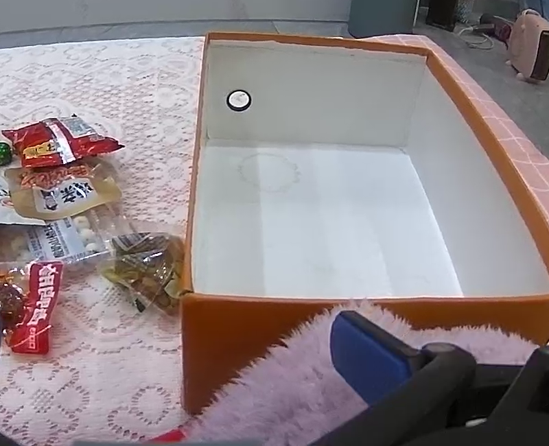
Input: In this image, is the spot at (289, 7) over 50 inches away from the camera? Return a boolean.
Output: true
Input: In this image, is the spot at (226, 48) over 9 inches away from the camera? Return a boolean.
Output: true
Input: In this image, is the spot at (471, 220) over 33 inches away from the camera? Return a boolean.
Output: false
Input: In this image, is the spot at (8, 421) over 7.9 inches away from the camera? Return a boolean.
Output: true
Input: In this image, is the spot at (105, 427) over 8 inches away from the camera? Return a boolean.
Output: true
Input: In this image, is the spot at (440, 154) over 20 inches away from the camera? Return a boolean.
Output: false
